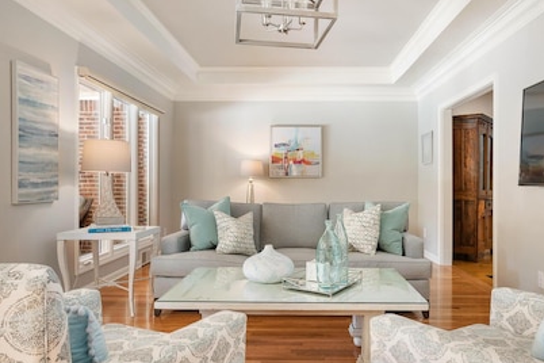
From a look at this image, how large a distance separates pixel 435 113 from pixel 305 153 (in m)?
1.83

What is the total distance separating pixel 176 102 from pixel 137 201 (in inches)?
70.7

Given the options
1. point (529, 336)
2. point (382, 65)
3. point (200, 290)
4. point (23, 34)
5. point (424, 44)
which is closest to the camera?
point (529, 336)

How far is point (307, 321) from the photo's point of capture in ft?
10.4

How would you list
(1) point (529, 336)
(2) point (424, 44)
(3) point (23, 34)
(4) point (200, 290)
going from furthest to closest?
(2) point (424, 44), (3) point (23, 34), (4) point (200, 290), (1) point (529, 336)

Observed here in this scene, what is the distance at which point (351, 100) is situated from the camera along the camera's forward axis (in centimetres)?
606

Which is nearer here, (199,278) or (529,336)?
(529,336)

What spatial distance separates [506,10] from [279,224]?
258 centimetres

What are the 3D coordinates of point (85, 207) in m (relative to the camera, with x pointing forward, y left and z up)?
(4.09, 1.68, -0.24)

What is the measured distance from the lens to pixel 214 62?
551 cm

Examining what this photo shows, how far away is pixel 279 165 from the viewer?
6.14 metres

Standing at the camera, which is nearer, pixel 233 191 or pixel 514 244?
pixel 514 244

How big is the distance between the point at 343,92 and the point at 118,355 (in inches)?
208

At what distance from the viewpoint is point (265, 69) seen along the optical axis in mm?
5729

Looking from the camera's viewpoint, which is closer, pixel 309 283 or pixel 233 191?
pixel 309 283

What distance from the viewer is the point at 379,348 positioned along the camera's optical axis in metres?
1.37

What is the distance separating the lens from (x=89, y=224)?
415cm

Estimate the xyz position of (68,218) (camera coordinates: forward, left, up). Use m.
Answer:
(3.60, 1.62, -0.30)

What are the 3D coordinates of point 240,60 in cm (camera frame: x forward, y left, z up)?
(537, 38, 149)

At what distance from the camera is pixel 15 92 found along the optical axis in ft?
9.60

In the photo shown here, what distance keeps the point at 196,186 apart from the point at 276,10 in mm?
4642

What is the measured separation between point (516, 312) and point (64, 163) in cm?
328

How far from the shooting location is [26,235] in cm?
308
